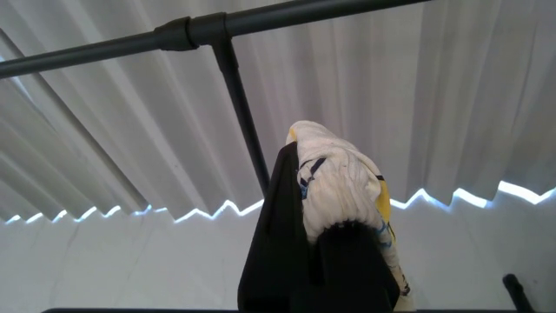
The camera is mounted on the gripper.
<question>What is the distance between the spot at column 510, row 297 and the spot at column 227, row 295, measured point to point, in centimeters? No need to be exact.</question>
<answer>approximately 107 centimeters</answer>
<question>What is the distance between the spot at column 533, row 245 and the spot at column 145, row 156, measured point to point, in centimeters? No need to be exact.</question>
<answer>approximately 165 centimeters</answer>
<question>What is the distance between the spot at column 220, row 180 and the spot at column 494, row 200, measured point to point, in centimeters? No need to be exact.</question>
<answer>approximately 125 centimeters</answer>
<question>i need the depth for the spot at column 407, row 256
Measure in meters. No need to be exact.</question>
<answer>approximately 1.17 meters</answer>
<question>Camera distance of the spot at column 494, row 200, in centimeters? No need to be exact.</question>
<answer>approximately 125 centimeters</answer>
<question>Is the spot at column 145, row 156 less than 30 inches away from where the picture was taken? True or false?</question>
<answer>false</answer>
